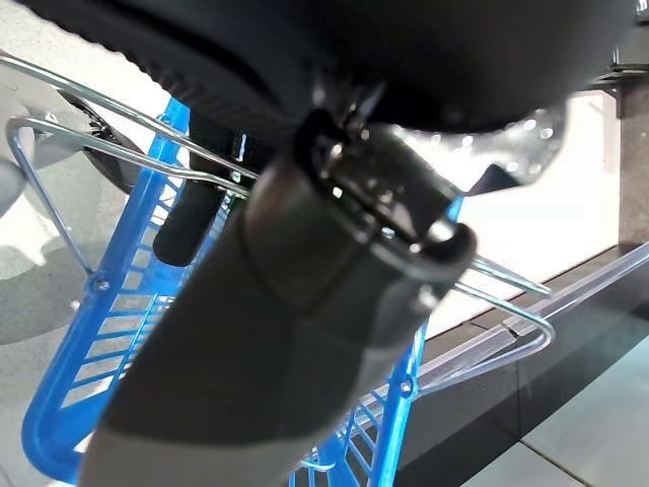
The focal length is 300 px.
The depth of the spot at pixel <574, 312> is 0.804 m.
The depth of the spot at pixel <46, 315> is 0.450 m.
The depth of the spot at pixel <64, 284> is 0.455 m.
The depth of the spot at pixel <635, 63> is 0.746 m.
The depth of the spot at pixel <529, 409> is 0.784 m.
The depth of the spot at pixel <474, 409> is 0.689 m.
